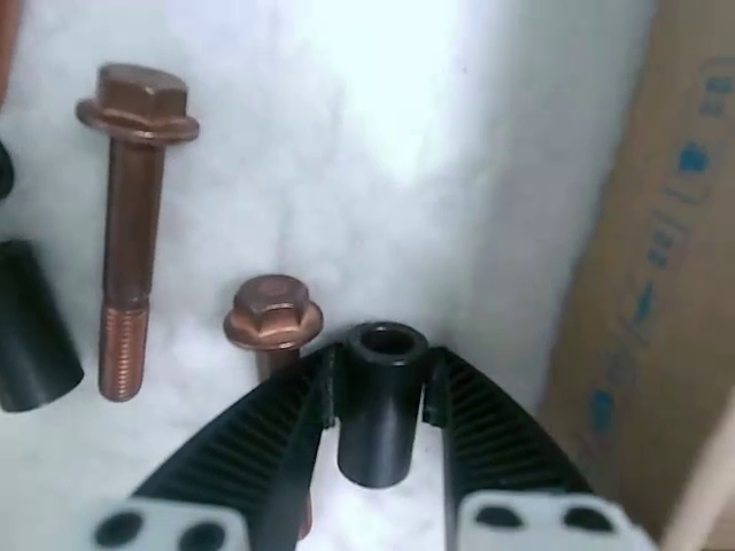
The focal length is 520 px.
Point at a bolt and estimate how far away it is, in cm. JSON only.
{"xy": [273, 316], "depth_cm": 10.0}
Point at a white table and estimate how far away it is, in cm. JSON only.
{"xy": [379, 139], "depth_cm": 9.4}
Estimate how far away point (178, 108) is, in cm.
8.9
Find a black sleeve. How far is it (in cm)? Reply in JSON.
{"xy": [386, 406], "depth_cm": 10.8}
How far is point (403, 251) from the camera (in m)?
0.10
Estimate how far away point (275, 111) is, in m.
0.09
